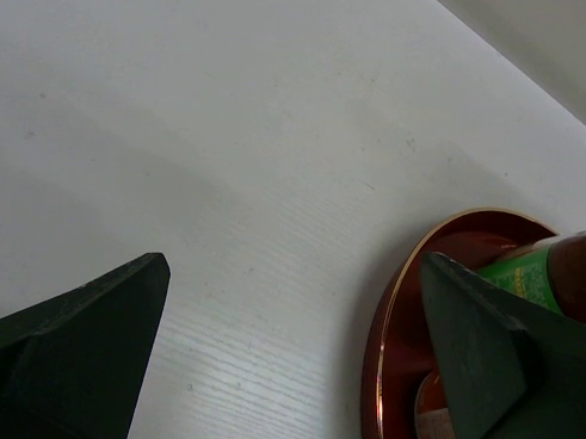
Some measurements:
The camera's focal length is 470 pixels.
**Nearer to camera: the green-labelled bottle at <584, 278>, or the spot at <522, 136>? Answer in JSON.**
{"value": "green-labelled bottle at <584, 278>"}

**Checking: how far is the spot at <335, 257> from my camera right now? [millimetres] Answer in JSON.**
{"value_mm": 291}

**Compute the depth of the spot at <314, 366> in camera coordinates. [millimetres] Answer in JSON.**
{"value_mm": 257}

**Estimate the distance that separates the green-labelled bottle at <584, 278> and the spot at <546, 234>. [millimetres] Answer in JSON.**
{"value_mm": 150}

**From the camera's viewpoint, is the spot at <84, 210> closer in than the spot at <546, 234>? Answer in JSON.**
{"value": true}

